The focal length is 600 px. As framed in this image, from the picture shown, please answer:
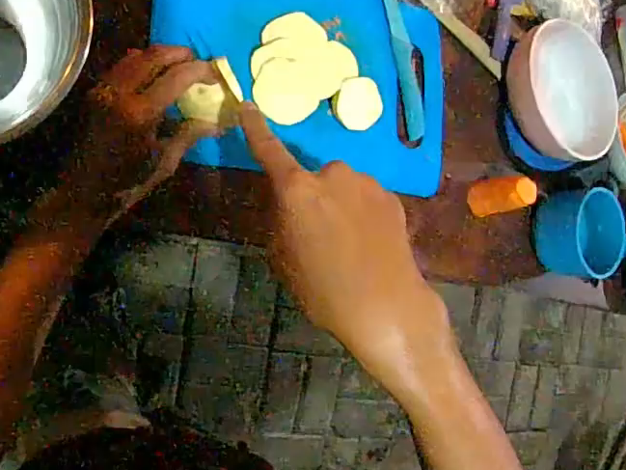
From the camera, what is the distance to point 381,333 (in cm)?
33.5

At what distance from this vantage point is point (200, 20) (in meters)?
0.496

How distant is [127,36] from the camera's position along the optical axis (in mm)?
478

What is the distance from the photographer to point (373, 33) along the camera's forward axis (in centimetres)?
57.0

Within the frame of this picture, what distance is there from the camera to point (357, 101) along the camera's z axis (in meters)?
0.531

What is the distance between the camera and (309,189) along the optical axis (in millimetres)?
350

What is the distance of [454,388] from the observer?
341 mm

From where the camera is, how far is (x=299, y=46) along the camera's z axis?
0.496 metres
